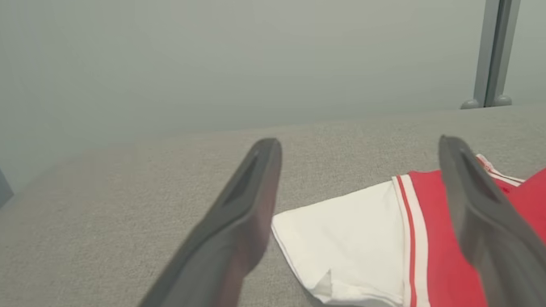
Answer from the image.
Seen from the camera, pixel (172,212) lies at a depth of 38.0 centimetres.
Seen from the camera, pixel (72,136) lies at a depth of 81.7 centimetres.
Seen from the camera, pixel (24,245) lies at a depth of 39.1 centimetres.
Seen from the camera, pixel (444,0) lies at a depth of 65.1 centimetres.
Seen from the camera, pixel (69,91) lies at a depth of 76.5 centimetres.
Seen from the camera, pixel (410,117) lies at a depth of 46.9 centimetres.
